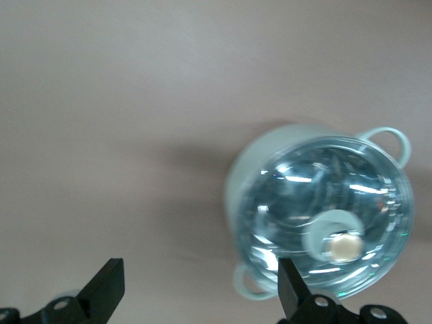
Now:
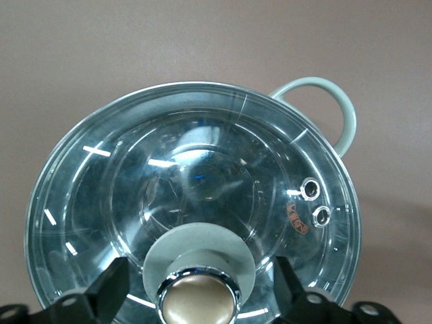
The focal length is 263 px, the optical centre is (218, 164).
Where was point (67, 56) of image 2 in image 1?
[212, 101]
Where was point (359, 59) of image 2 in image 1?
[403, 93]
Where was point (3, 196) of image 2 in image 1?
[163, 194]
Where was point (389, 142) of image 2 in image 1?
[423, 147]
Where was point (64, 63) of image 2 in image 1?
[209, 106]
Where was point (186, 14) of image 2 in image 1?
[290, 71]
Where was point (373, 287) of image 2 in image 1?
[410, 247]
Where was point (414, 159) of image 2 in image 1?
out of view
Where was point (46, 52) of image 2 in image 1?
[198, 100]
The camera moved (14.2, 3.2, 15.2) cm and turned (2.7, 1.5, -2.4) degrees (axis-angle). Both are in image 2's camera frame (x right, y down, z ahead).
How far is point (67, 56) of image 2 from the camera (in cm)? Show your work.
In image 1: (212, 101)
Lens distortion: small
Without the rotation = (212, 101) rotated by (-2.7, -1.5, 2.4) degrees = (208, 114)
Disparity in x = 208 − 67 = 141 px
Pixels from centre = 208 − 218 = -10 px
Depth = (focal length × move right − pixels from centre × move ahead) / disparity = (263 × 14.2 − (-10) × 15.2) / 141 = (3734.6 − (-152)) / 141 = 3886.6 / 141 = 27.6 cm
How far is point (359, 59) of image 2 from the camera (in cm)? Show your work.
In image 1: (403, 93)
Lens distortion: small
Without the rotation = (403, 93) rotated by (-2.7, -1.5, 2.4) degrees = (393, 115)
Disparity in y = 115 − 59 = 56 px
Pixels from centre = 115 − 164 = -49 px
Depth = (focal length × move down − pixels from centre × move ahead) / disparity = (263 × 3.2 − (-49) × 15.2) / 56 = (841.6 − (-744.8)) / 56 = 1586.4 / 56 = 28.3 cm
